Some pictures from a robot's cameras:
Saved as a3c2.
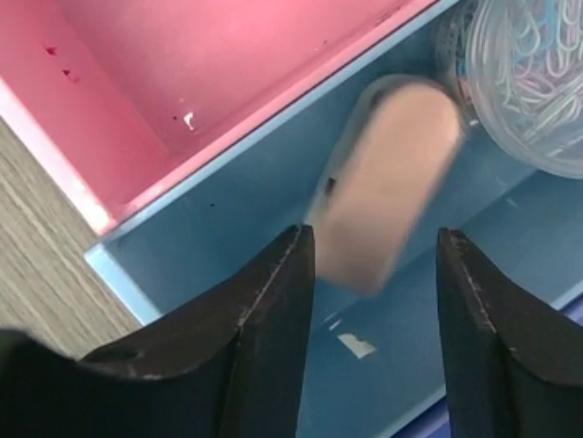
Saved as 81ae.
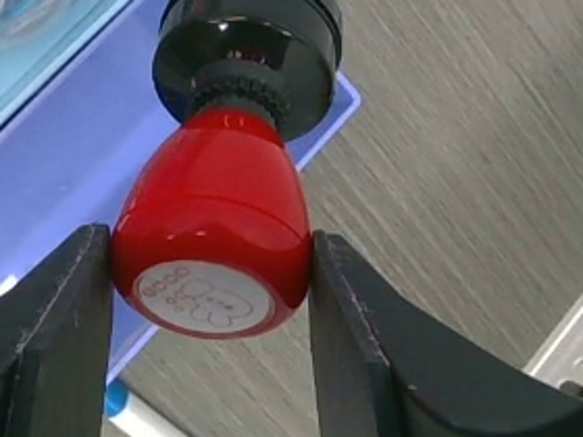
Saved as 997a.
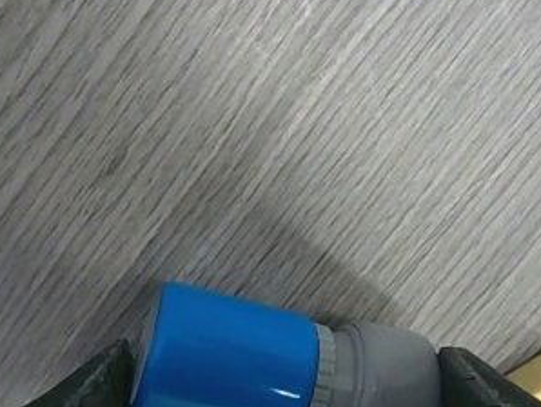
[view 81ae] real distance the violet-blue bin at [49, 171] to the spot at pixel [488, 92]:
19.4 centimeters
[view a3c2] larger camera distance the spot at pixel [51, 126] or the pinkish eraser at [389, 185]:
the pinkish eraser at [389, 185]
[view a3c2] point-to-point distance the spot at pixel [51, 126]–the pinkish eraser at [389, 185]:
7.8 centimeters
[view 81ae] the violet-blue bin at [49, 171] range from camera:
29.1 centimeters
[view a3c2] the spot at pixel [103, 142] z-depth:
14.4 centimeters
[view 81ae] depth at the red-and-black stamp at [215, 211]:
12.8 centimeters
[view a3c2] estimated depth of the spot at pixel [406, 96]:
15.3 centimeters
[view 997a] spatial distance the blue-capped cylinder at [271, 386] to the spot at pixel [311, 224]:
3.9 centimeters
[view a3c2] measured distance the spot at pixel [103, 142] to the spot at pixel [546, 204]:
12.1 centimeters
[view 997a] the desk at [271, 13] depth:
13.9 centimeters
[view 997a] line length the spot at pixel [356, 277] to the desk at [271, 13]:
5.8 centimeters
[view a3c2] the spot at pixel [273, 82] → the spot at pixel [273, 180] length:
3.0 centimeters
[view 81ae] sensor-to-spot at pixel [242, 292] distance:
13.3 centimeters
